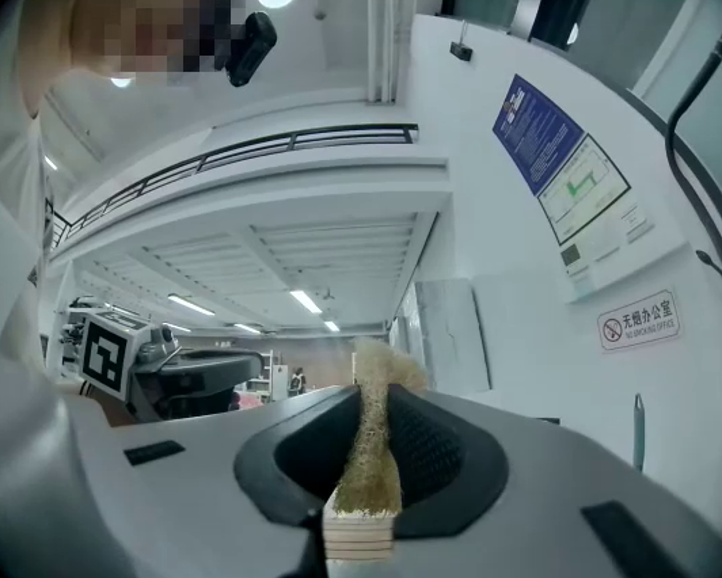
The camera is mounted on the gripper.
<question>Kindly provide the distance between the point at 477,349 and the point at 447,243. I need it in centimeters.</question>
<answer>89 centimeters</answer>
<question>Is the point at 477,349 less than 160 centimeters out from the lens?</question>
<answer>Yep</answer>
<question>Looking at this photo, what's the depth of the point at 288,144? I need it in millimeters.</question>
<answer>1966 millimeters</answer>
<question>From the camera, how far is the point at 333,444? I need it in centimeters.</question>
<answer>8 centimeters</answer>
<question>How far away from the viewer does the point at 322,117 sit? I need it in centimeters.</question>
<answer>241 centimeters</answer>
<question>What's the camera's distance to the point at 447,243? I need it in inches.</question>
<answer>61 inches</answer>
